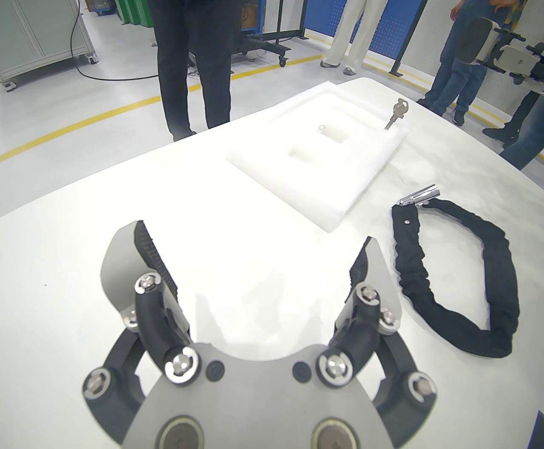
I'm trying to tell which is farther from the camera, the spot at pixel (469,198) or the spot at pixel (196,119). The spot at pixel (196,119)
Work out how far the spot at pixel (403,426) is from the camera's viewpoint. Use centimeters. 5.2 cm
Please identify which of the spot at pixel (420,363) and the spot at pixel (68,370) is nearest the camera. The spot at pixel (68,370)
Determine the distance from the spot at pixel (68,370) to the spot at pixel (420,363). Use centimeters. 34.0 cm
